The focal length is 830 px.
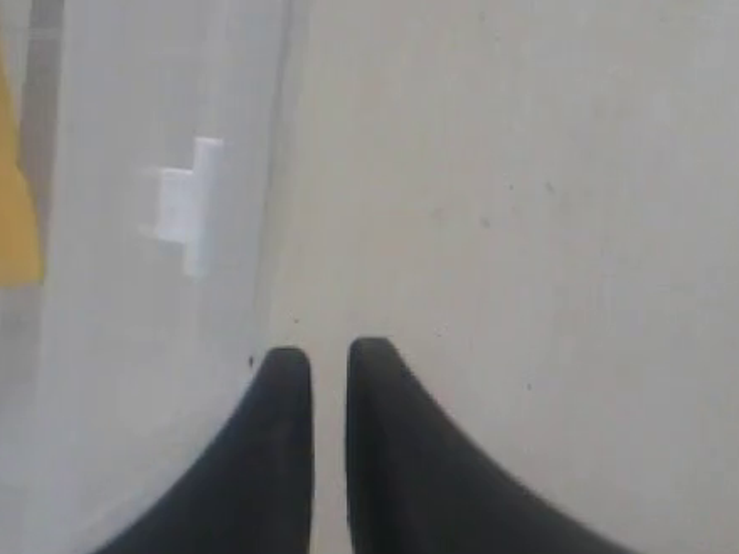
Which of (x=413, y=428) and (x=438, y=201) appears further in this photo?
(x=438, y=201)

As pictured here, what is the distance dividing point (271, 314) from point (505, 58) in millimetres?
147

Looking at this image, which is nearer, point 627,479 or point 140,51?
point 140,51

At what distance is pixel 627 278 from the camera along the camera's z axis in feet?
1.056

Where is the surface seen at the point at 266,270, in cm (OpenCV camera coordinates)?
(-4.6, -0.3, 36.6)

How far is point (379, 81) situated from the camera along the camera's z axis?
0.347m

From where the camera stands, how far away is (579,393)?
329 millimetres

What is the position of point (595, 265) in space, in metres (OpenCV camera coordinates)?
(0.086, -0.005, 0.325)

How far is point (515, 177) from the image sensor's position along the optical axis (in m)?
0.332

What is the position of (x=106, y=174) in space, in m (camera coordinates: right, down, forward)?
(-0.085, -0.033, 0.264)

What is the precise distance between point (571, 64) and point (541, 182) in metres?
0.046

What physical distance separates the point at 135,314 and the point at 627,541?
0.666ft

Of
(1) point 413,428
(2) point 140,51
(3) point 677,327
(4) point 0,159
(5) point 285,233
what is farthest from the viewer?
(5) point 285,233

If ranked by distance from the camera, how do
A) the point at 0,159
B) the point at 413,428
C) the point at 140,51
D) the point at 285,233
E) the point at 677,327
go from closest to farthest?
the point at 413,428 < the point at 0,159 < the point at 140,51 < the point at 677,327 < the point at 285,233

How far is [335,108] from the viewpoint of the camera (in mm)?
353

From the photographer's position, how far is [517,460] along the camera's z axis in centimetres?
33.8

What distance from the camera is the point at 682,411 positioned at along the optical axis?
12.54 inches

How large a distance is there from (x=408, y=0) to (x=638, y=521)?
0.731 ft

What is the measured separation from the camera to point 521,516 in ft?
0.260

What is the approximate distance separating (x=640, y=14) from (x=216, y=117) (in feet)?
0.537

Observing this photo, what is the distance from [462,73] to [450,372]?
0.401ft

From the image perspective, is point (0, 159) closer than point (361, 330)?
Yes

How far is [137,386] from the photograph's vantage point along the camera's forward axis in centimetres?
30.2
